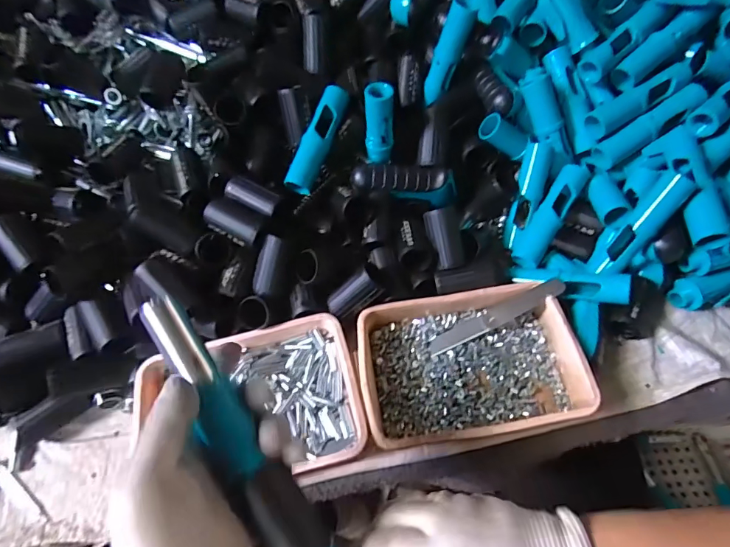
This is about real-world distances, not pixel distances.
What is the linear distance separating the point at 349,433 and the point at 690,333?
369 mm

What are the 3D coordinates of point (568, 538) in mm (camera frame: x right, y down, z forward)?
(113, 146, 231)

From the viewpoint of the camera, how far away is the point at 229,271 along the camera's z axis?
416mm

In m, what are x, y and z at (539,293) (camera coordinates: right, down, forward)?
(0.178, 0.021, 0.427)

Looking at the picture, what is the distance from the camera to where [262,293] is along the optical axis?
411 mm

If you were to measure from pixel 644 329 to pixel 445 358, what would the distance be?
0.691 ft

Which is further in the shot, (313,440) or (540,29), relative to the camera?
(540,29)

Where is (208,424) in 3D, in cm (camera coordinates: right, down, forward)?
(-9.1, 8.8, 24.2)

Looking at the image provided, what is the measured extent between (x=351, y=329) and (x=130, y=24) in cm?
49.4

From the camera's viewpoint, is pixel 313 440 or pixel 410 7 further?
pixel 410 7

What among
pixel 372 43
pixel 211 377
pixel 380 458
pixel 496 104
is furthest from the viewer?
pixel 372 43

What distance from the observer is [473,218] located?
516mm

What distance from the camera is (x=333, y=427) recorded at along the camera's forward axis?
390 mm

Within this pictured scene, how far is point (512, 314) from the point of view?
43.1cm

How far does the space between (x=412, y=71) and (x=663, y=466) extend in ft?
3.066

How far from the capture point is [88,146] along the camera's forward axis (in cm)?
50.3

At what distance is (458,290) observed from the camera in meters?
0.431

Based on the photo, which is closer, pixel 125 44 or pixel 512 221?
pixel 512 221

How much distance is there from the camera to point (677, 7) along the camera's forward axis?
1.525ft

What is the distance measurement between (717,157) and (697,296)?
0.146 metres

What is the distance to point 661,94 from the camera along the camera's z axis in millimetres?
458

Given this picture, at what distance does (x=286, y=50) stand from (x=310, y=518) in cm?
49.4

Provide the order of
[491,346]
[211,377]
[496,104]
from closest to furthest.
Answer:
1. [211,377]
2. [491,346]
3. [496,104]
